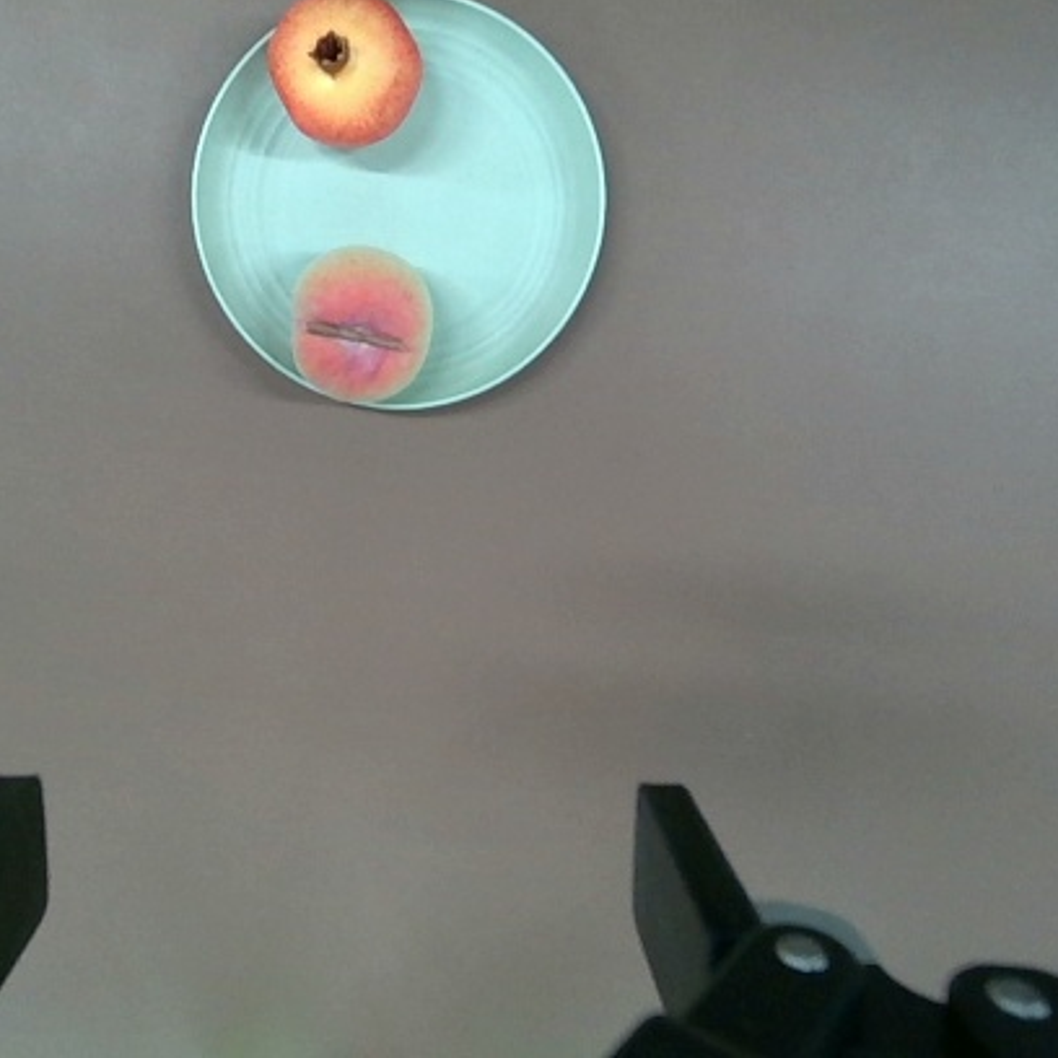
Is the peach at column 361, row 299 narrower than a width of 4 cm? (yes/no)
No
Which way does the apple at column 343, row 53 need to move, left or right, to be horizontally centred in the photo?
Right
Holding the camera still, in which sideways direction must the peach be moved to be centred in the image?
Right
